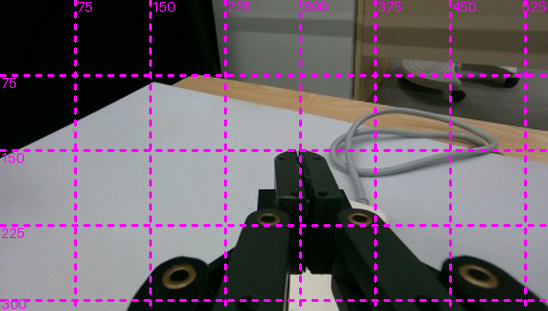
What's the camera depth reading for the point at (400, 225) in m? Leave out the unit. 0.23
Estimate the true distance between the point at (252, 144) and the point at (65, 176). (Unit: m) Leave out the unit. 0.23
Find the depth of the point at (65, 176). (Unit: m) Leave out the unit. 0.34
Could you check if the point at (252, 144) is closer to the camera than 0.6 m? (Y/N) Y
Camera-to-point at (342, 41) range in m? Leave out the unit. 1.33
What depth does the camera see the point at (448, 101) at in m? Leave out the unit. 1.51
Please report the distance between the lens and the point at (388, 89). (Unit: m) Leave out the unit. 1.70
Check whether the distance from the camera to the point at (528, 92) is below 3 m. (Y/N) Y
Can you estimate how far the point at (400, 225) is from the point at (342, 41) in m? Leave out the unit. 1.27
